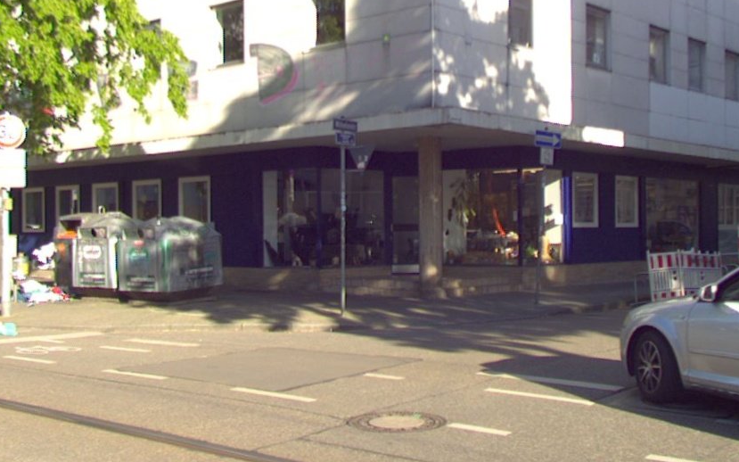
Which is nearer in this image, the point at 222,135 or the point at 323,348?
the point at 323,348

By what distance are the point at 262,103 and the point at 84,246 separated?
16.9ft

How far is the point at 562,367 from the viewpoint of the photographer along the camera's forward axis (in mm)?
9721

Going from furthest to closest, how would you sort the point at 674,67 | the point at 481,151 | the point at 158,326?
the point at 674,67 > the point at 481,151 > the point at 158,326

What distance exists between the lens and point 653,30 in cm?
2433

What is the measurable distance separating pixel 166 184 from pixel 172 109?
4.57m

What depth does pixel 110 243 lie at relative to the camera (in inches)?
688

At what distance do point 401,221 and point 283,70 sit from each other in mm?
5075

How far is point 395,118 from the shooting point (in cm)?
1606

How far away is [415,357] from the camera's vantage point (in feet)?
34.5

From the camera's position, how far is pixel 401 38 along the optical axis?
1794cm

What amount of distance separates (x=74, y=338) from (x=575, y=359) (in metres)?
7.69

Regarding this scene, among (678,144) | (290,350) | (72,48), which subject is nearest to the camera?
(290,350)

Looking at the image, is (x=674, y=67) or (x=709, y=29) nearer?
(x=674, y=67)

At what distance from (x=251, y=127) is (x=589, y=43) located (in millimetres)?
8921

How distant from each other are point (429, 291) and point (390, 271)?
3.16 m

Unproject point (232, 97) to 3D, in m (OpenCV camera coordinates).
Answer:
(-3.26, -3.07, 20.94)

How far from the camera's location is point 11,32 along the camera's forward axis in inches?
654

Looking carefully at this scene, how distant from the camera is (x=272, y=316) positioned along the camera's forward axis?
15.3 metres

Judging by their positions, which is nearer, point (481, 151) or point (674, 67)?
point (481, 151)

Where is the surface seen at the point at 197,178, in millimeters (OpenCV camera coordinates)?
(-4234, -1259, 21786)

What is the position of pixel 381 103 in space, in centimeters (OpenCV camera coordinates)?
(25, -254, 1820)

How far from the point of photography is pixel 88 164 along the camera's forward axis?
21870 millimetres
